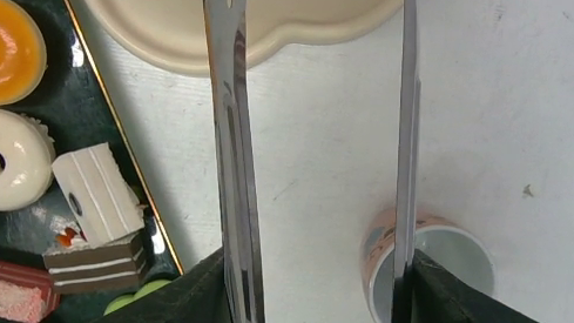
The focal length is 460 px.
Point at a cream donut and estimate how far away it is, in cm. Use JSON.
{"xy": [5, 148], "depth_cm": 30.4}
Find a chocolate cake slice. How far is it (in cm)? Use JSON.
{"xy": [80, 268], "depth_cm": 33.1}
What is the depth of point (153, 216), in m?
0.353
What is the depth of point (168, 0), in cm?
32.1
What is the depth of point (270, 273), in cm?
37.6
